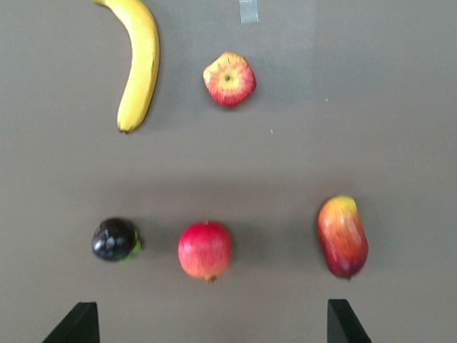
If I tell you to grab whichever is farther right in the image, which do you take, the banana or the apple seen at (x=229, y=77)?
Answer:
the apple
With pixel x growing to the right, is the x of the apple minus the x of the banana negative or positive?
Answer:
positive
